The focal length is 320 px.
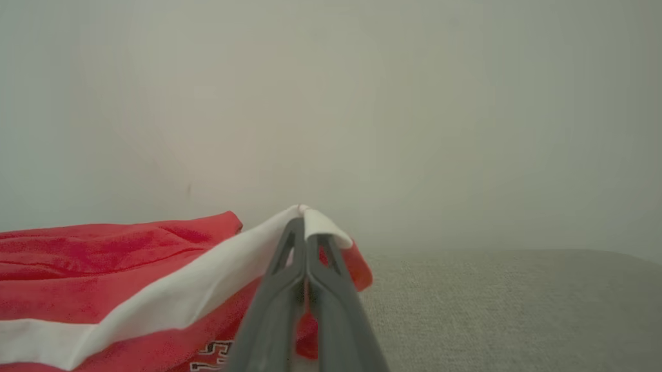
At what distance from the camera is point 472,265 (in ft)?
0.816

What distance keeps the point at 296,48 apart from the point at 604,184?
1.257 ft

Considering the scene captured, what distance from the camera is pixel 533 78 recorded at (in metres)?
0.335

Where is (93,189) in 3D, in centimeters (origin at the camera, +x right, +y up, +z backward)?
(-30.7, -0.4, -39.1)

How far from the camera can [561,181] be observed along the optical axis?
0.375m

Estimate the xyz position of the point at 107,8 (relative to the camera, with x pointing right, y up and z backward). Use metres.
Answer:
(-0.223, 0.178, -0.317)

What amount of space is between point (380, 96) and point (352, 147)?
61 mm

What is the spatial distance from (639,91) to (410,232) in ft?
0.911

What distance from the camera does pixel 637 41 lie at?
31.9 centimetres

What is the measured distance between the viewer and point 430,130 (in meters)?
0.356

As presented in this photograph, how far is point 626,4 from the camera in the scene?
1.010 feet

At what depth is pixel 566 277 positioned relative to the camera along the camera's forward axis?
0.239 metres

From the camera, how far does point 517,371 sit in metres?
0.158

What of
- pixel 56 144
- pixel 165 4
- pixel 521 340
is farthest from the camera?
pixel 56 144

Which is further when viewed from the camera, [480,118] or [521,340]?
[480,118]

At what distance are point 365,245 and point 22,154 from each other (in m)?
0.451

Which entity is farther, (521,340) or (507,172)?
(507,172)
